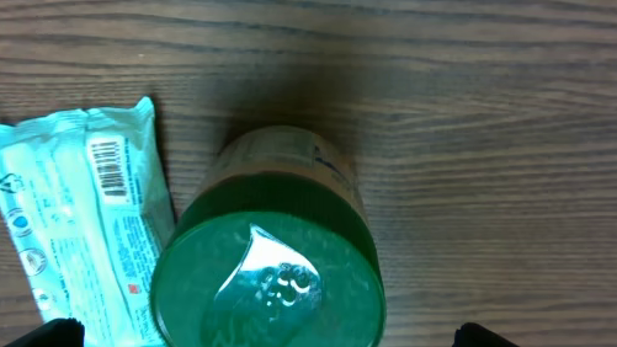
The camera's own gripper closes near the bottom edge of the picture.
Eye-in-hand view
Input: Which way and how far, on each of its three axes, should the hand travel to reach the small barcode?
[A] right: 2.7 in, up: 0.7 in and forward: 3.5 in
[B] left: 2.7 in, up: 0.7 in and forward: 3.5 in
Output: B
